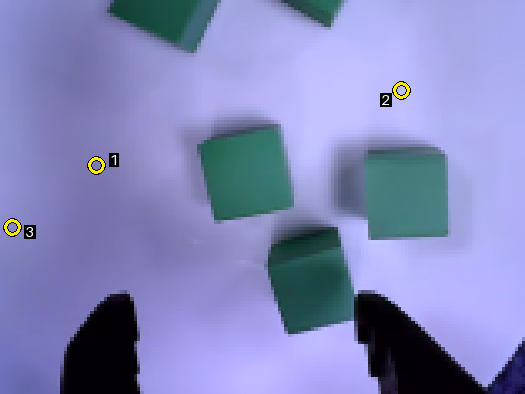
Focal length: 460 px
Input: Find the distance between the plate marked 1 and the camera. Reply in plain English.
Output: It's roughly 5.3in from the lens.
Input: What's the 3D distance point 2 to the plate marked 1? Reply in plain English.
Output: Best guess: 3.8in.
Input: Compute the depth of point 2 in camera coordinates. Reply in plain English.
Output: Roughly 5.1in.
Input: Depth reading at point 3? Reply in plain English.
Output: 5.5in or so.
